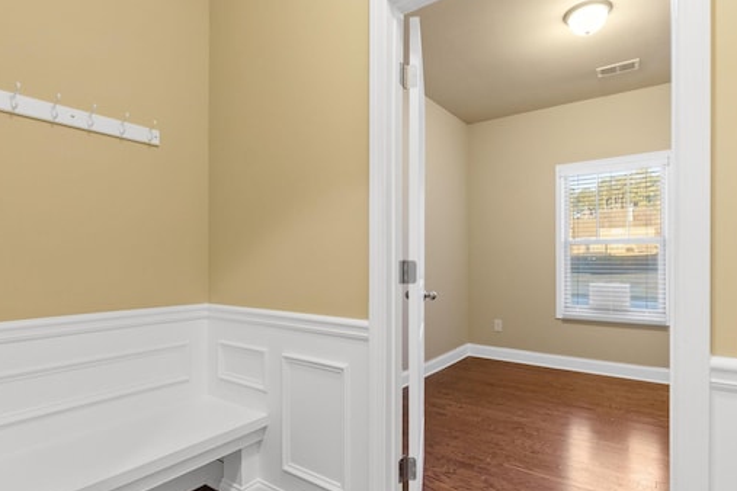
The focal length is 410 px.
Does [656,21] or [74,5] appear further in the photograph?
[656,21]

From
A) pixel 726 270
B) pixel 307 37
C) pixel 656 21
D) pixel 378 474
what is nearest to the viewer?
pixel 726 270

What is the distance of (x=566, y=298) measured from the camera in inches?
171

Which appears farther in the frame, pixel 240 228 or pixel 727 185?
pixel 240 228

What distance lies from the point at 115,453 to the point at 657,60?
14.3 ft

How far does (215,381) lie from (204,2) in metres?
2.03

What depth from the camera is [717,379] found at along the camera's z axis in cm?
98

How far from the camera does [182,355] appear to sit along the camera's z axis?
2.07 meters

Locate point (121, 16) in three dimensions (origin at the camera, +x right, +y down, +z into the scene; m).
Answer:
(-1.15, -1.06, 1.89)

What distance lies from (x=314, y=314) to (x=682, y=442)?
4.13 ft

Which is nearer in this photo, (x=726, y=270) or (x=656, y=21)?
(x=726, y=270)

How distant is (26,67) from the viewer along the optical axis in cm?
160

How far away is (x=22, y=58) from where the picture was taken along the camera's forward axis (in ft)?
5.21

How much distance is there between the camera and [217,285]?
7.11ft

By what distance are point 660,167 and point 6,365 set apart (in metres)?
4.87

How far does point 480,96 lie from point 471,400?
9.34 ft

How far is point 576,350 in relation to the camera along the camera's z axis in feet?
13.9

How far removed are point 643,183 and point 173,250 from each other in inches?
163

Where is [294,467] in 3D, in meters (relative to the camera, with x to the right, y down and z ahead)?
(-0.32, 0.97, 1.76)

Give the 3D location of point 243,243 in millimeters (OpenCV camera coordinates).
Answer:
(-628, -10, 2035)

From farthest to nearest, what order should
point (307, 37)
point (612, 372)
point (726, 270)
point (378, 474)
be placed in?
point (612, 372), point (307, 37), point (378, 474), point (726, 270)

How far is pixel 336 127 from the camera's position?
1683 mm

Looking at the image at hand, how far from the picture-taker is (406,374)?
312cm
